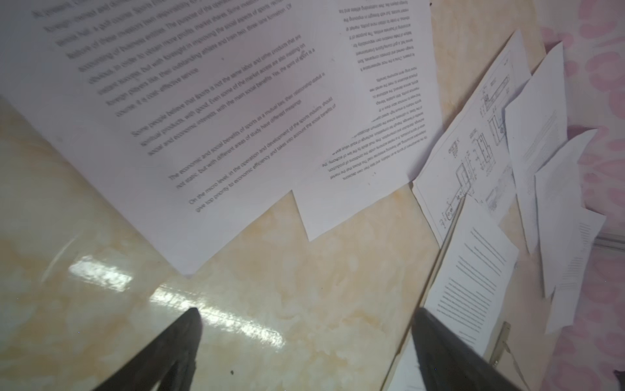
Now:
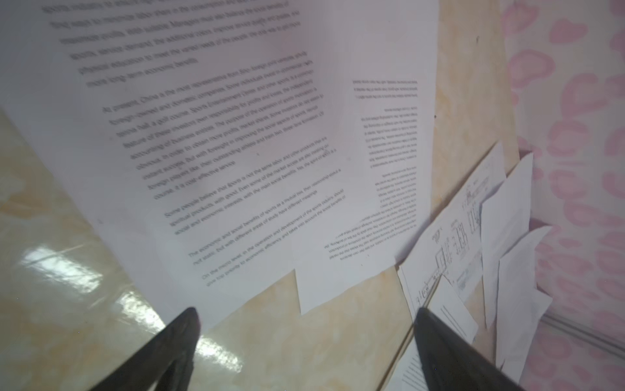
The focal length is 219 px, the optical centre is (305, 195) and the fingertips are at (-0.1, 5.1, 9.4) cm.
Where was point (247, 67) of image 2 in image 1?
out of view
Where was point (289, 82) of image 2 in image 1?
out of view
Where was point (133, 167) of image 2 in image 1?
[85, 82]
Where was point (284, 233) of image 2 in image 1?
[271, 150]
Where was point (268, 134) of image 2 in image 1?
[230, 34]
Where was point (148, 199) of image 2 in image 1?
[110, 118]
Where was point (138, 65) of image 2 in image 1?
out of view
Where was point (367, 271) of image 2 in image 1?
[377, 191]
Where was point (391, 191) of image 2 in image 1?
[390, 98]
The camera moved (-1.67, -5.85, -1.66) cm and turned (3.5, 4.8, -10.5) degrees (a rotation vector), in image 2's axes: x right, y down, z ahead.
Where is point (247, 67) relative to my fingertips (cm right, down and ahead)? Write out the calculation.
In image 1: out of view, so can't triangulate
Estimated depth ≈ 15.5 cm
Right of the camera ≈ -4.2 cm
Down from the camera ≈ -8.4 cm
From the fingertips = (right, down, depth) - fingertips = (-4.2, -8.4, 15.5) - (-0.1, 5.1, 9.4) = (-4.1, -13.5, 6.1) cm
Between the fingers? no
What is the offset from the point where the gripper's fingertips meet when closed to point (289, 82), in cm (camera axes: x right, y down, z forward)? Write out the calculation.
In image 1: out of view, so can't triangulate
Estimated depth ≈ 17.1 cm
Right of the camera ≈ -1.3 cm
Down from the camera ≈ -8.2 cm
From the fingertips = (right, down, depth) - fingertips = (-1.3, -8.2, 17.1) - (-0.1, 5.1, 9.4) = (-1.2, -13.3, 7.7) cm
Between the fingers? no
